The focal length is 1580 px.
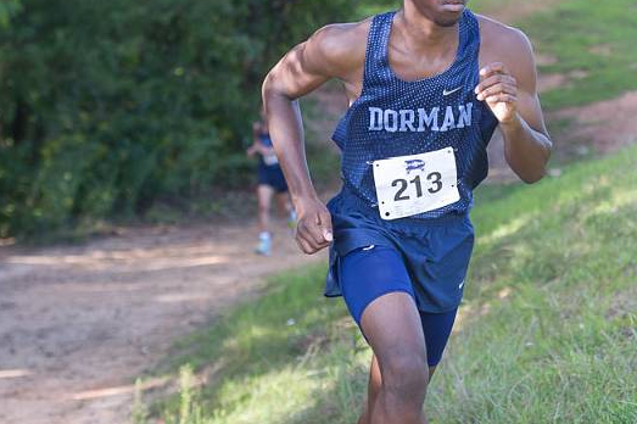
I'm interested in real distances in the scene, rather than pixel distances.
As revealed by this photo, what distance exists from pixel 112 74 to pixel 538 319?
1261 cm

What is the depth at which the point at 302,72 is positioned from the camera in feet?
18.6

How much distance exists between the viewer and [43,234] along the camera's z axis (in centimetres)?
2056

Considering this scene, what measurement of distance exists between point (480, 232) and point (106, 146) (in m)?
9.33

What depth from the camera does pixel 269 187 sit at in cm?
1839

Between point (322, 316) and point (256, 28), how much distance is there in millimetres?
10240

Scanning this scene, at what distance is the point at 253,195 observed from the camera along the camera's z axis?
22.4 metres

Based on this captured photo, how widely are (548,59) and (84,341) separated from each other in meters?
14.7

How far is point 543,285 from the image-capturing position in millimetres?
9543

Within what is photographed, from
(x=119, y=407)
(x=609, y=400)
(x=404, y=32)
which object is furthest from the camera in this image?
(x=119, y=407)

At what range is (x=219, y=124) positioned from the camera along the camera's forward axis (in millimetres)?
22193

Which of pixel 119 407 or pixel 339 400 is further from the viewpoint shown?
pixel 119 407

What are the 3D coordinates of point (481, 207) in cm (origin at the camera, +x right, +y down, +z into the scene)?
(153, -4, 1480)

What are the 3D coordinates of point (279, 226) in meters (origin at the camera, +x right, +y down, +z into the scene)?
(-0.49, 0.18, 20.21)

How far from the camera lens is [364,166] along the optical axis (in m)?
5.45

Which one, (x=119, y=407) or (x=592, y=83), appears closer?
(x=119, y=407)

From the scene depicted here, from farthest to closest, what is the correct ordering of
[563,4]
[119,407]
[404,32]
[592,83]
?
1. [563,4]
2. [592,83]
3. [119,407]
4. [404,32]

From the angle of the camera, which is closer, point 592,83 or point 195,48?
point 195,48

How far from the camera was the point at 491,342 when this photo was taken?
8627 millimetres

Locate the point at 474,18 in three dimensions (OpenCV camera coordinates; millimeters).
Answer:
(551, -685, 5582)

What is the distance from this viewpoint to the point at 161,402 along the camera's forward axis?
12029 mm

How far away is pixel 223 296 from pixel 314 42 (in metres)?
10.5

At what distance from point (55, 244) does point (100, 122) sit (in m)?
1.84
